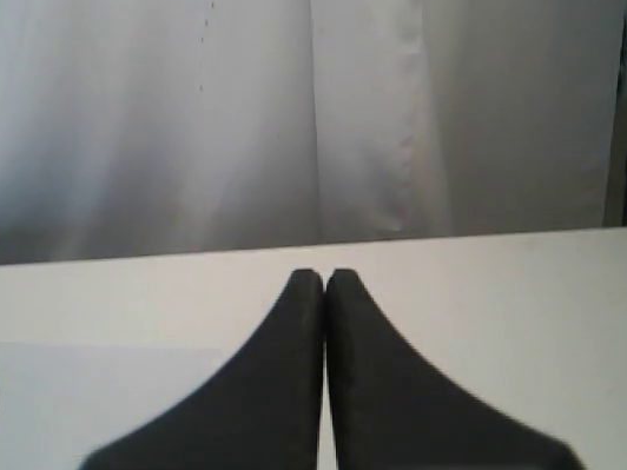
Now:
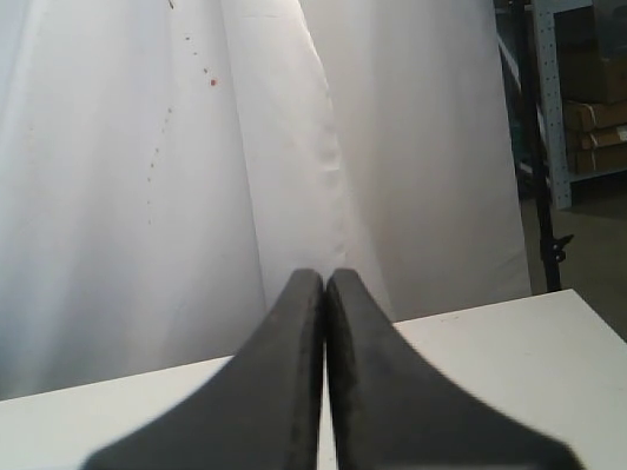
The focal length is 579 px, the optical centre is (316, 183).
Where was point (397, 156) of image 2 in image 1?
[487, 41]
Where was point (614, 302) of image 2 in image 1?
out of view
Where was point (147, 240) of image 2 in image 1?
[198, 109]
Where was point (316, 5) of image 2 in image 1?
out of view
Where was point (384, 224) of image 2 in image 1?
[458, 118]
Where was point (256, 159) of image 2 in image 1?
[325, 31]
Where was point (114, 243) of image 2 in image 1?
[163, 108]
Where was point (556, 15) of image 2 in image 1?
out of view
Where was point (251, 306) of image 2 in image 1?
[302, 191]
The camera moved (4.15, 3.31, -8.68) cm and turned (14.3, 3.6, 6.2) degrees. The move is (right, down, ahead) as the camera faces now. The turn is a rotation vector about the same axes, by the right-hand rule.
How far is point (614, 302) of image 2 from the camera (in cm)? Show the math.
Same point in image 1: out of view, so can't triangulate
Depth ≈ 209.7 cm
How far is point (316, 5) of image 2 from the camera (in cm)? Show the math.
Same point in image 1: out of view, so can't triangulate
Depth ≈ 87.4 cm
